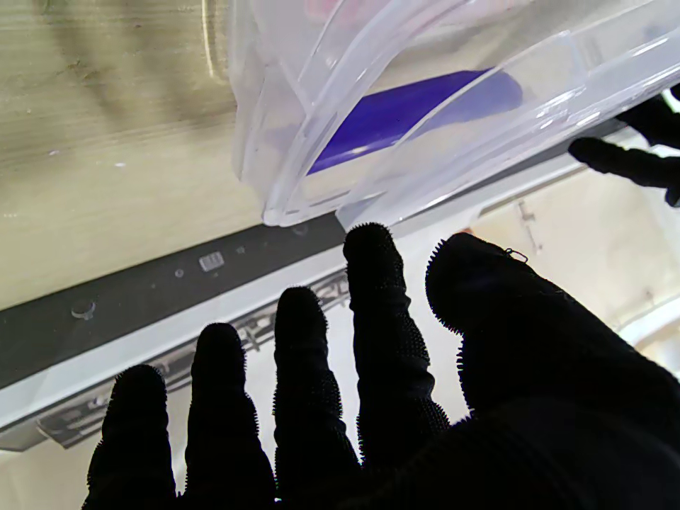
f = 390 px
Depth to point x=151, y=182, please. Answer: About 23.8 centimetres.
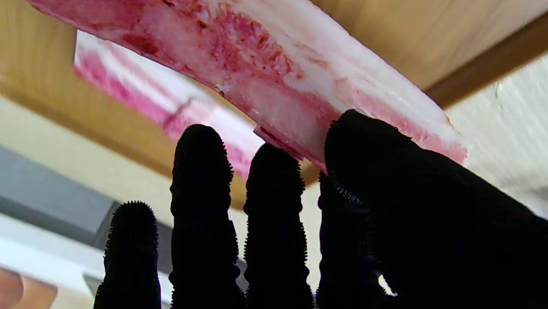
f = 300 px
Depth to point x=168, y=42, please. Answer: About 9.6 centimetres.
